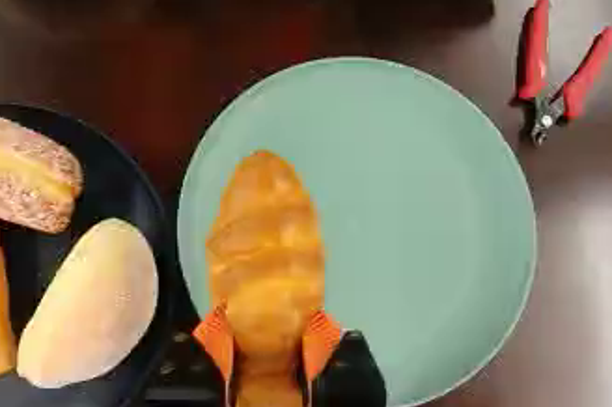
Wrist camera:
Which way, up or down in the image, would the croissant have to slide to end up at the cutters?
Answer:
up
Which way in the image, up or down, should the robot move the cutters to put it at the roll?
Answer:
down
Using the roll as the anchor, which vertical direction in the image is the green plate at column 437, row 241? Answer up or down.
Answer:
up
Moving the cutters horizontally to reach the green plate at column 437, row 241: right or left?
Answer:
left
